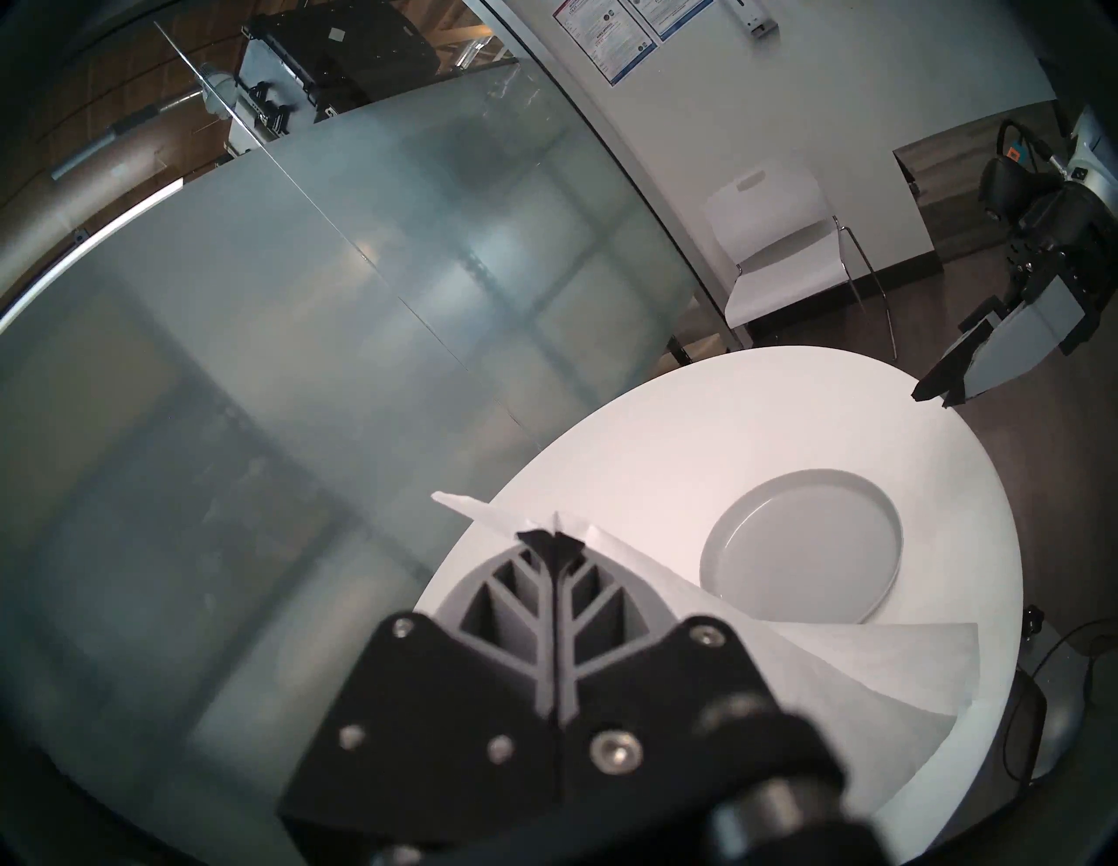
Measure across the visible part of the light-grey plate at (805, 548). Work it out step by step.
True size ~ 17.7 cm
Opposite edges: (707, 540), (901, 549)
Apparent size = sqrt((901 - 707)**2 + (549 - 540)**2) = 194 px
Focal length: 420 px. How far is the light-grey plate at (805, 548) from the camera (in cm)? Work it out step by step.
Depth = focal length * true size / apparent size = 420 * 17.7 / 194 = 38.3 cm
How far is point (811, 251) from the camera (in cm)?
150.7
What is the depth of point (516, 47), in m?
1.620
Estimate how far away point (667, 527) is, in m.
0.520
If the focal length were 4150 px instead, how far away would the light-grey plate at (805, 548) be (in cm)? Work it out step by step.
Depth = focal length * true size / apparent size = 4150 * 17.7 / 194 = 378.6 cm
